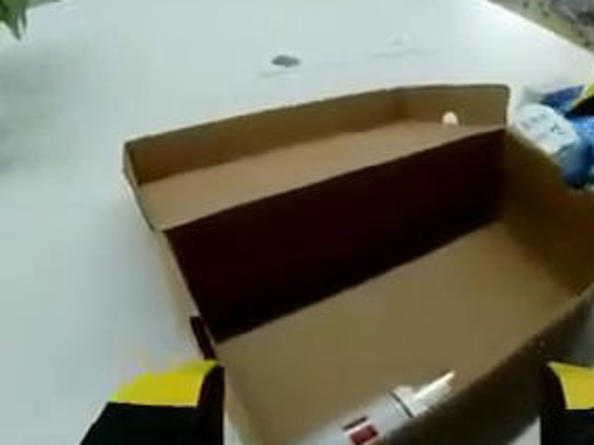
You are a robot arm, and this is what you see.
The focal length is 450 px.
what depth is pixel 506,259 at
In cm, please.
34.9
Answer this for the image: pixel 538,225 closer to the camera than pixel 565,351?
No
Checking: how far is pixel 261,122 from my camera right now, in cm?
41.0
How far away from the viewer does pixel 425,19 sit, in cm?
79.9
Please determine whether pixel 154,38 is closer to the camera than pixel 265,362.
No
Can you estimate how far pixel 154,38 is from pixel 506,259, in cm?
62.3
